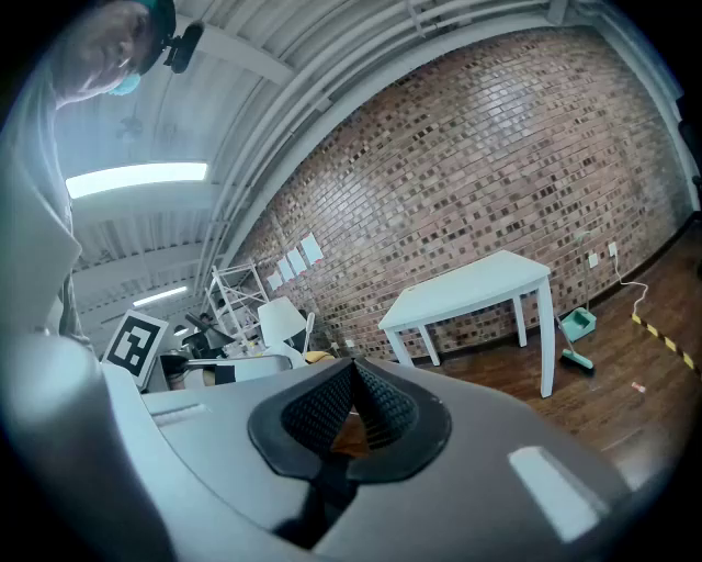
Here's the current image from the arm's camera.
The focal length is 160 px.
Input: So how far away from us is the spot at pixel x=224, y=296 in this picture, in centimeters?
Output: 190.9 centimeters
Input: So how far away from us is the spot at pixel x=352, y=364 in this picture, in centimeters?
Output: 9.8 centimeters
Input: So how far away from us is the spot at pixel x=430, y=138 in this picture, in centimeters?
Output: 93.5 centimeters
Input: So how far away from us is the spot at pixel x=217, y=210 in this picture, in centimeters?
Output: 174.0 centimeters
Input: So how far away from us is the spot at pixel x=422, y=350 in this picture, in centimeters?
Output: 135.3 centimeters
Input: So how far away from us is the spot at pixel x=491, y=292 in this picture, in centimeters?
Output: 54.5 centimeters
